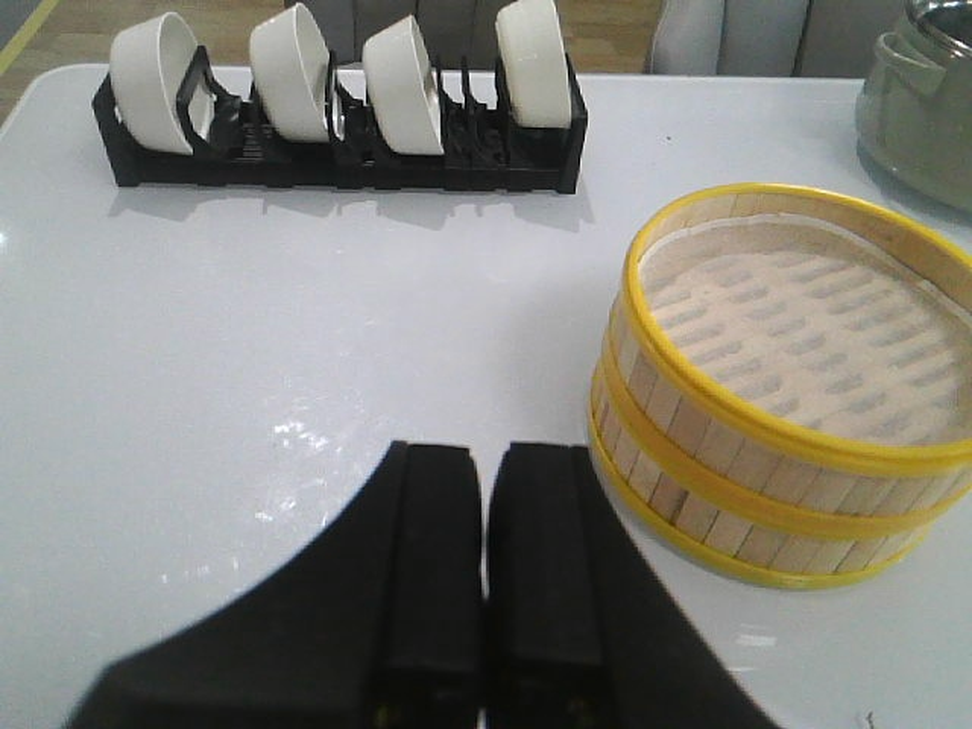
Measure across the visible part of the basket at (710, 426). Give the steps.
True size ≈ 24.5 cm
Edges: (780, 186), (780, 585)
Apparent size = 585 - 186 = 399 px
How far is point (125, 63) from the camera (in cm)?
59.0
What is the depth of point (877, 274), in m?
0.479
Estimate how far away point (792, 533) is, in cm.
38.5
